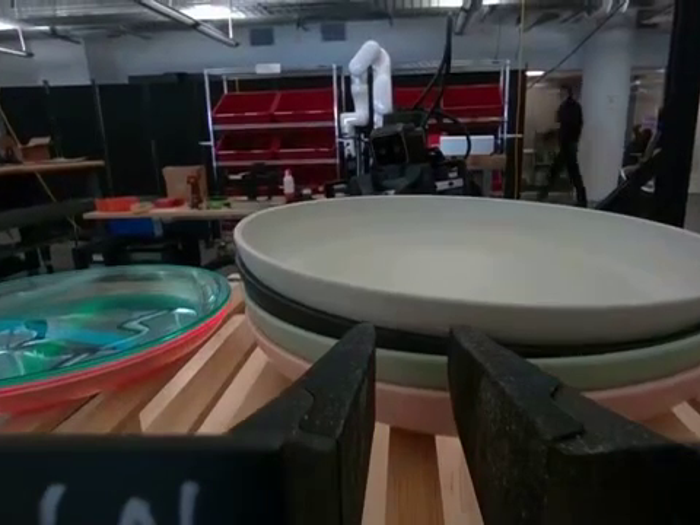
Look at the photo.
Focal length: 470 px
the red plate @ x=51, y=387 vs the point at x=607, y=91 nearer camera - the red plate @ x=51, y=387
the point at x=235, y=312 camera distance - 27 centimeters
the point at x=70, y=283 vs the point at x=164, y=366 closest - the point at x=164, y=366
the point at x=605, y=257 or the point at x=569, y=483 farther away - the point at x=605, y=257
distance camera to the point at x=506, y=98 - 431 centimeters
